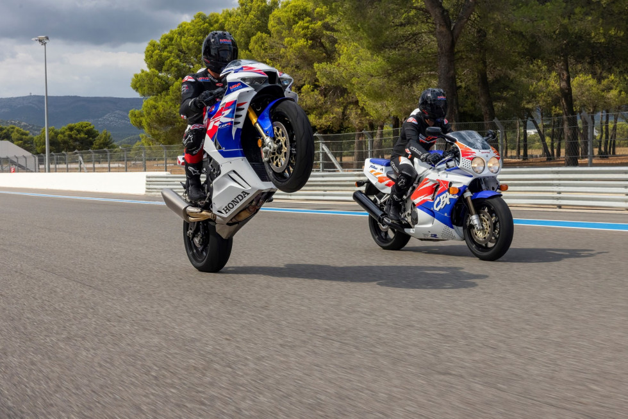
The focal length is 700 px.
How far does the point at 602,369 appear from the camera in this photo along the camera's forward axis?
3.21m

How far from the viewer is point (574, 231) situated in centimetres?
943

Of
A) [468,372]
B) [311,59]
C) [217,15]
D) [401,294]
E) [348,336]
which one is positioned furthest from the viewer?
[217,15]

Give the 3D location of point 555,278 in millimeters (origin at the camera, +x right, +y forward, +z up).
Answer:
(1999, 5766, -571)

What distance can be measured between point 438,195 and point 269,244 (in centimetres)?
246

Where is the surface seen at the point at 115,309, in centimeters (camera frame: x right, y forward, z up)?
(-138, 483, -70)

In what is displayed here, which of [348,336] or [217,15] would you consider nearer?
[348,336]

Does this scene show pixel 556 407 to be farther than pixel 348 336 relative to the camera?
No

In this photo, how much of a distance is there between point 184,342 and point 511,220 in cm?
363

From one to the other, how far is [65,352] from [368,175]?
509cm

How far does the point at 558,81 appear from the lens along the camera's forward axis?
55156mm

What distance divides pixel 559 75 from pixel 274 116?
33593mm

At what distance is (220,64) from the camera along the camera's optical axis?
6.16 m

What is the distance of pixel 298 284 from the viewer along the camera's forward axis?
577cm

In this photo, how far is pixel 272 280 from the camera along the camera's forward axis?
237 inches

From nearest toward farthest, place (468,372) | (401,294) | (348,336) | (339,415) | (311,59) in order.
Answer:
(339,415)
(468,372)
(348,336)
(401,294)
(311,59)

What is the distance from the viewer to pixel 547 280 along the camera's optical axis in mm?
5648

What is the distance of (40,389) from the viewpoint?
3121 mm

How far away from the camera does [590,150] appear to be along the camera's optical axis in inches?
689

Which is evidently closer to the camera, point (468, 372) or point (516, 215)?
point (468, 372)

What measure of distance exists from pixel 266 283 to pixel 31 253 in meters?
3.60

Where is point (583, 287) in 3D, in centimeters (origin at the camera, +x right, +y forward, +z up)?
(206, 531, -60)

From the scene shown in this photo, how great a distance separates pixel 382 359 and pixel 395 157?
181 inches
